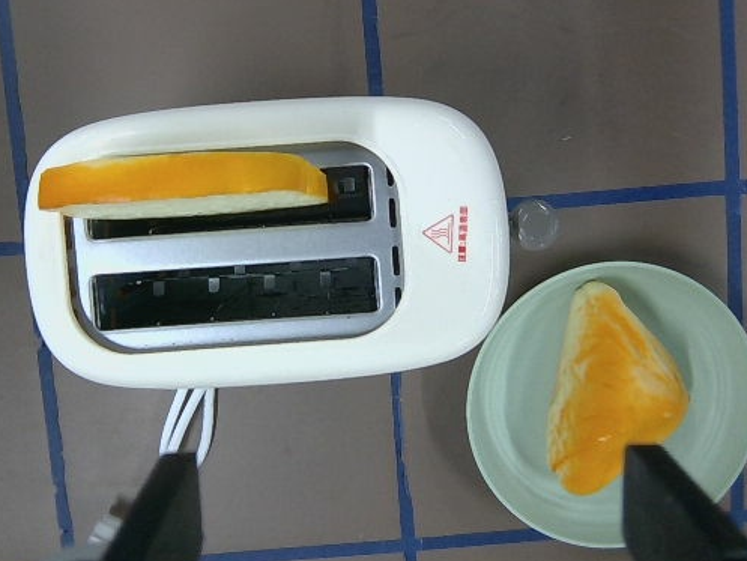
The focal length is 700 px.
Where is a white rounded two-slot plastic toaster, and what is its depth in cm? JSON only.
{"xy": [384, 278], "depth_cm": 31.8}
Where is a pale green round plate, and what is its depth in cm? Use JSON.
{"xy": [513, 375], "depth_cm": 48.5}
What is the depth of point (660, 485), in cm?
12.8
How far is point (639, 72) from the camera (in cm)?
46.9
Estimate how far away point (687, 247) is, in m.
0.480
